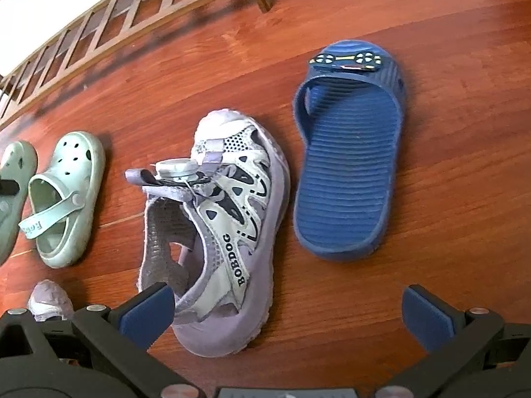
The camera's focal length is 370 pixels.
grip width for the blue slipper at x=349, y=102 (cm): 6.8
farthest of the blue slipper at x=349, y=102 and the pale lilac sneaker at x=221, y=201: blue slipper
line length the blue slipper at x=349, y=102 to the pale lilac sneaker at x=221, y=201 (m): 0.131
